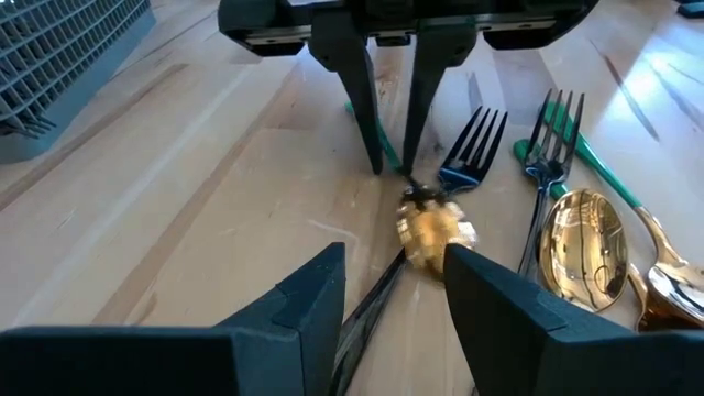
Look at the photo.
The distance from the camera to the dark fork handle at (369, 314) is 147 millimeters.
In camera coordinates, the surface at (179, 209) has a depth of 197 millimeters.
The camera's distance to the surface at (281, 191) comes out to 205 millimeters.
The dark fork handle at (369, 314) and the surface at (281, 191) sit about 92 millimeters from each other.
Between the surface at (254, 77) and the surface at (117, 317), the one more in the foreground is the surface at (117, 317).
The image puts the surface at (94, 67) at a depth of 308 millimeters.
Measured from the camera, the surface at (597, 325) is 60 millimeters away.
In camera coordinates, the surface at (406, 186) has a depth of 204 millimeters.
